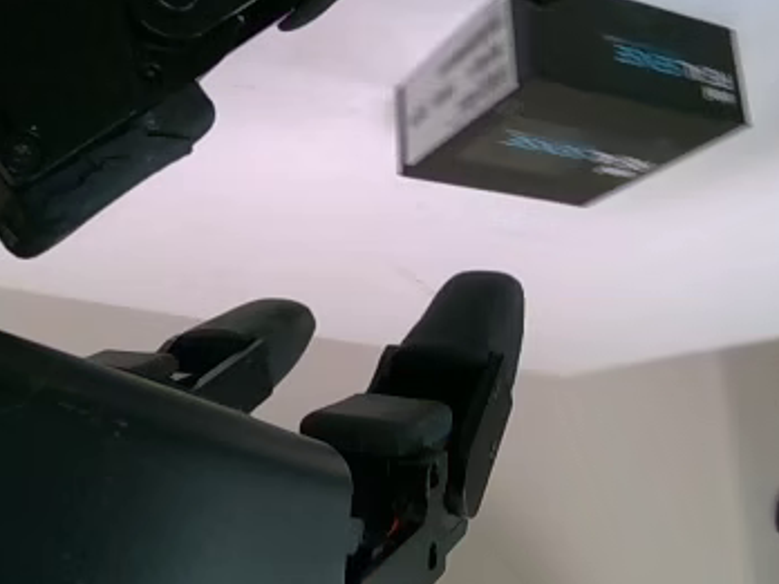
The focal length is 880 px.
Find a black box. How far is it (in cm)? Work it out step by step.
Position in the image: (565, 101)
Endpoints: (399, 117), (740, 81)
Apparent size = sqrt((740 - 399)^2 + (117 - 81)^2) = 343 px
True size ≈ 12.4 cm
Distance from the camera = focal length * true size / apparent size = 880 * 12.4 / 343 = 31.8 cm
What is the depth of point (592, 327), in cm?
74.9
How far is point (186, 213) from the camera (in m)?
0.509
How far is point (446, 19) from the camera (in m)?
0.319
